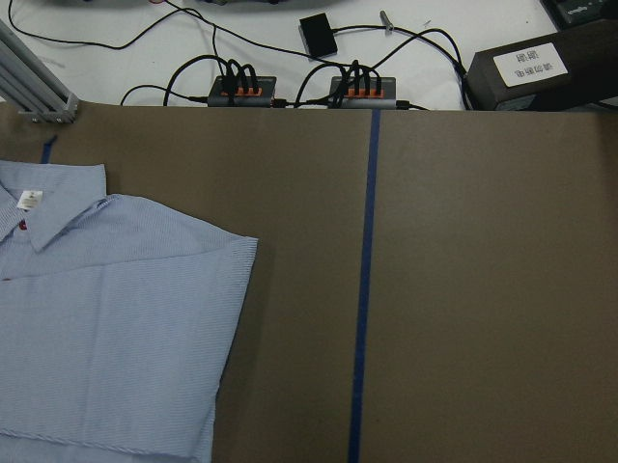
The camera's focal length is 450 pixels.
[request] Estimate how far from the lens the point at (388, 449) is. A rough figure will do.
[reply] 41 cm.
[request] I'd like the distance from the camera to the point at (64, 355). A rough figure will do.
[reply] 47 cm.
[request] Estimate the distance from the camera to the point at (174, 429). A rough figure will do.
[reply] 41 cm.
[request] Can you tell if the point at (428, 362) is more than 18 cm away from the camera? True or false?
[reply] True.
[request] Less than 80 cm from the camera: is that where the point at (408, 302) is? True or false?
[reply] True.
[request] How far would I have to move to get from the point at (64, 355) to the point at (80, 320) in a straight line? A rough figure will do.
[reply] 4 cm.
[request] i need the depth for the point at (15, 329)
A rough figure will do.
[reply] 48 cm.
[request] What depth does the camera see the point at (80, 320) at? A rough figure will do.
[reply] 48 cm.
